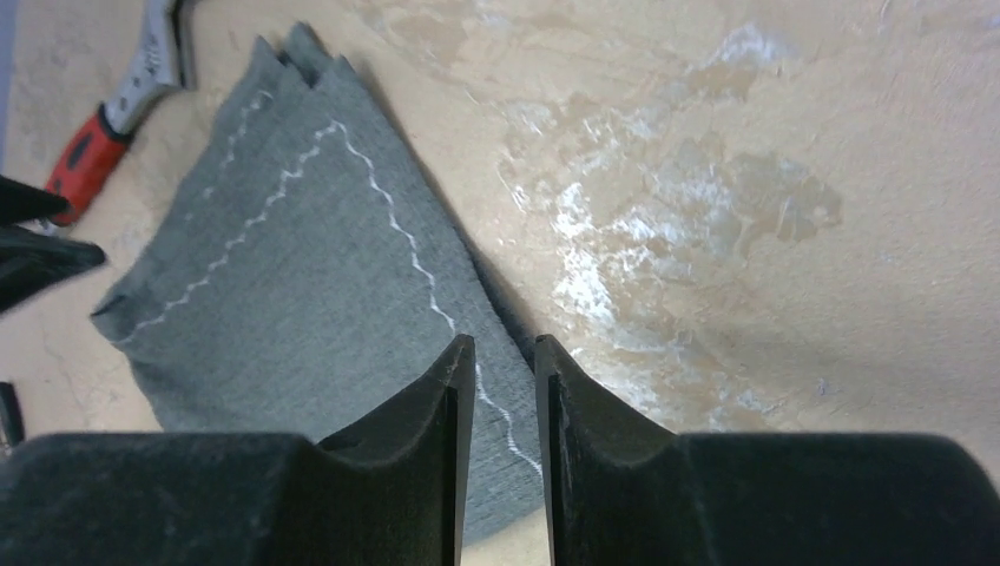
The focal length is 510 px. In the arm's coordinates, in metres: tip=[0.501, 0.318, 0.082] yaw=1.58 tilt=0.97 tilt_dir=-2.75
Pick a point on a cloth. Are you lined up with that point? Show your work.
Cloth: pixel (296, 295)
Going straight down, the gripper lands at: (581, 326)
Gap right in the picture ≈ -0.164 m
Gap up in the picture ≈ 0.011 m
Picture right, in the arm's axes = (cos(yaw), sin(yaw)) = (cos(1.58), sin(1.58)) = (-0.009, 1.000)
Picture up, in the arm's axes = (-sin(yaw), cos(yaw)) = (-1.000, -0.009)
Move = gap right × picture right + gap up × picture up = -0.164 × (-0.009, 1.000) + 0.011 × (-1.000, -0.009) = (-0.010, -0.164) m
Goal = tip + move = (0.501, 0.318) + (-0.010, -0.164) = (0.491, 0.154) m
Distance to move = √((-0.010)² + (-0.164)²) = 0.164 m
Lined up (within 0.02 m)? 0.164 ≥ 0.02, so no
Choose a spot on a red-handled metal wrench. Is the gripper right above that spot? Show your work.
Red-handled metal wrench: pixel (160, 67)
Going straight down, the gripper lands at: (581, 326)
Gap right in the picture ≈ -0.255 m
Gap up in the picture ≈ 0.145 m
Picture right, in the arm's axes = (cos(yaw), sin(yaw)) = (cos(1.58), sin(1.58)) = (-0.009, 1.000)
Picture up, in the arm's axes = (-sin(yaw), cos(yaw)) = (-1.000, -0.009)
Move = gap right × picture right + gap up × picture up = -0.255 × (-0.009, 1.000) + 0.145 × (-1.000, -0.009) = (-0.143, -0.256) m
Goal = tip + move = (0.501, 0.318) + (-0.143, -0.256) = (0.358, 0.062) m
Distance to move = √((-0.143)² + (-0.256)²) = 0.293 m
Lined up (within 0.02 m)? 0.293 ≥ 0.02, so no
